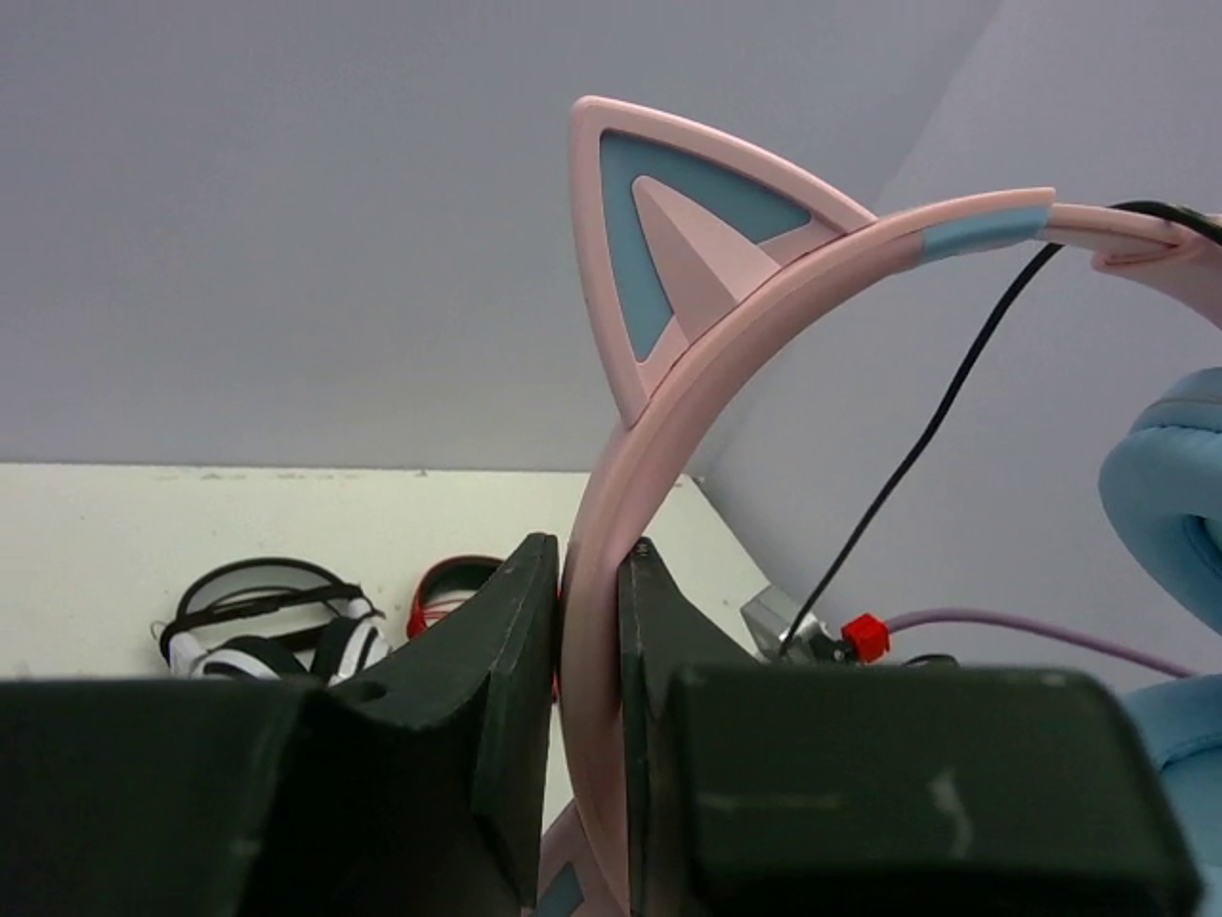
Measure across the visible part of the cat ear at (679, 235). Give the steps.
Physical span ≈ 4.0 cm
Opposite edges: (573, 109), (738, 305)
Span in the image = √((738 - 573)² + (305 - 109)²) = 256 px
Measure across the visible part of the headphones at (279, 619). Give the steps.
Physical span ≈ 15.3 cm
Opposite edges: (175, 614), (376, 625)
Span in the image = √((376 - 175)² + (625 - 614)²) = 201 px
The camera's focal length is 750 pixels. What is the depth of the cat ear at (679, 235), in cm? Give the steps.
Depth = focal length · physical span / span in the image = 750 · 4.0 / 256 = 11.7 cm
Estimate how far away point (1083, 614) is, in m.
0.725
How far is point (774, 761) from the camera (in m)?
0.032
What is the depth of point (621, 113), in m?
0.115
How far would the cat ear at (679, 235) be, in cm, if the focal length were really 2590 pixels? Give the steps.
Depth = focal length · physical span / span in the image = 2590 · 4.0 / 256 = 40.5 cm
